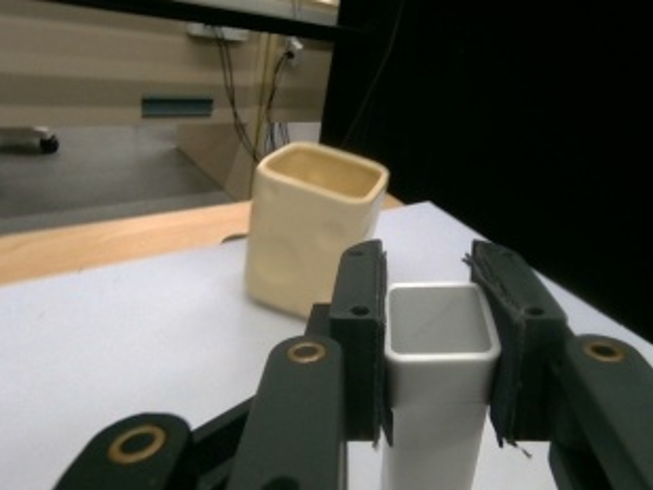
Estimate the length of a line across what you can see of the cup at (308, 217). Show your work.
Real span ≈ 12.9 cm
Edges: (278, 309), (331, 149)
Apparent span = √((331 − 278)² + (309 − 149)²) = 169 px
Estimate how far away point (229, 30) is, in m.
1.334
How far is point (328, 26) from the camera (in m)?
1.200
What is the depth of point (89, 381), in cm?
26.2
